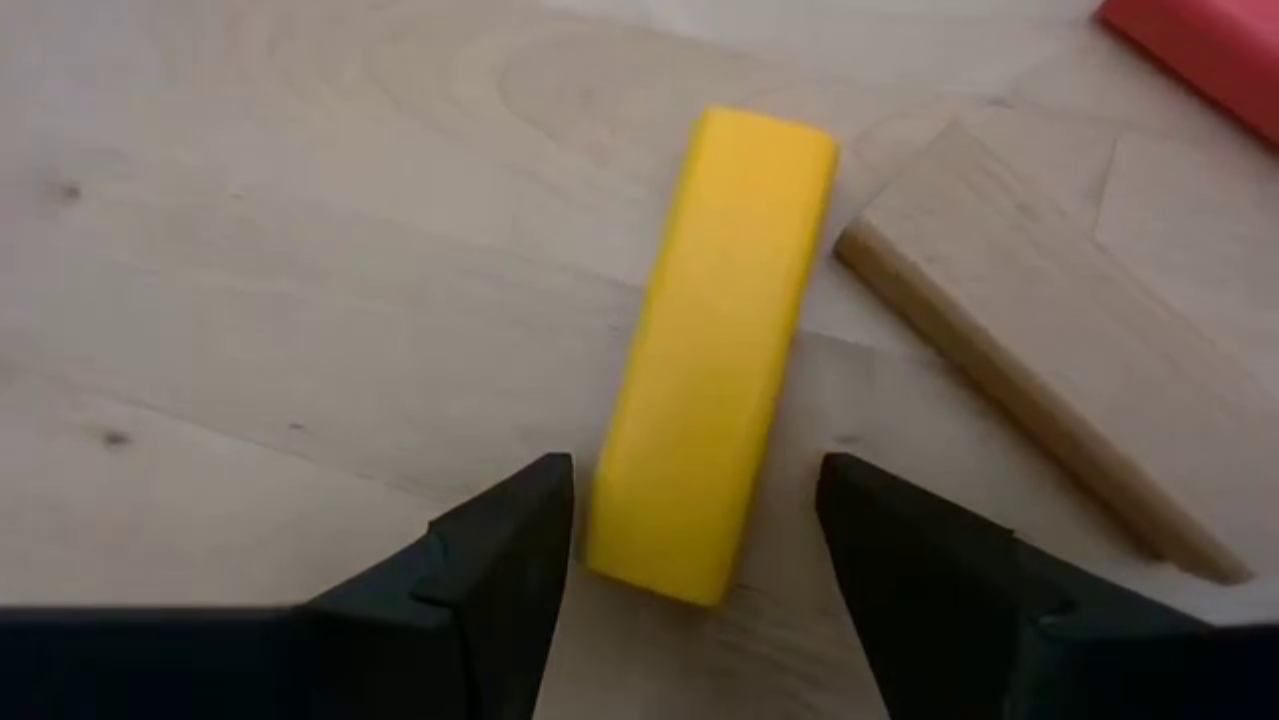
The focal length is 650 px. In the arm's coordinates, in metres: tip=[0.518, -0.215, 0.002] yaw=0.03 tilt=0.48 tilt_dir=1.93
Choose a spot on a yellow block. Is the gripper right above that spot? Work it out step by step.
Yellow block: pixel (714, 349)
Going straight down, the gripper lands at: (704, 472)
Gap right in the image ~ 0.003 m
Gap up in the image ~ 0.019 m
Image right, in the arm's axes = (cos(yaw), sin(yaw)) = (cos(0.03), sin(0.03)) = (1.000, 0.030)
Image up, in the arm's axes = (-sin(yaw), cos(yaw)) = (-0.030, 1.000)
Move = gap right * image right + gap up * image up = 0.003 * (1.000, 0.030) + 0.019 * (-0.030, 1.000) = (0.002, 0.019) m
Target = tip + move = (0.518, -0.215) + (0.002, 0.019) = (0.520, -0.196) m
Length of the move = sqrt(0.002**2 + 0.019**2) = 0.019 m
Lined up (within 0.02 m)? 0.019 < 0.02, so yes
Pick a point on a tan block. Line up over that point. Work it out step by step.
Tan block: pixel (1020, 391)
Going straight down, the gripper lands at: (704, 472)
Gap right in the image ~ 0.046 m
Gap up in the image ~ 0.014 m
Image right, in the arm's axes = (cos(yaw), sin(yaw)) = (cos(0.03), sin(0.03)) = (1.000, 0.030)
Image up, in the arm's axes = (-sin(yaw), cos(yaw)) = (-0.030, 1.000)
Move = gap right * image right + gap up * image up = 0.046 * (1.000, 0.030) + 0.014 * (-0.030, 1.000) = (0.046, 0.015) m
Target = tip + move = (0.518, -0.215) + (0.046, 0.015) = (0.564, -0.200) m
Length of the move = sqrt(0.046**2 + 0.015**2) = 0.048 m
Lined up before the move (within 0.02 m)? 0.048 >= 0.02, so no
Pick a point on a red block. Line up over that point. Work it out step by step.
Red block: pixel (1200, 47)
Going straight down, the gripper lands at: (704, 472)
Gap right in the image ~ 0.077 m
Gap up in the image ~ 0.067 m
Image right, in the arm's axes = (cos(yaw), sin(yaw)) = (cos(0.03), sin(0.03)) = (1.000, 0.030)
Image up, in the arm's axes = (-sin(yaw), cos(yaw)) = (-0.030, 1.000)
Move = gap right * image right + gap up * image up = 0.077 * (1.000, 0.030) + 0.067 * (-0.030, 1.000) = (0.075, 0.069) m
Target = tip + move = (0.518, -0.215) + (0.075, 0.069) = (0.593, -0.146) m
Length of the move = sqrt(0.075**2 + 0.069**2) = 0.102 m
Lined up before the move (within 0.02 m)? 0.102 >= 0.02, so no
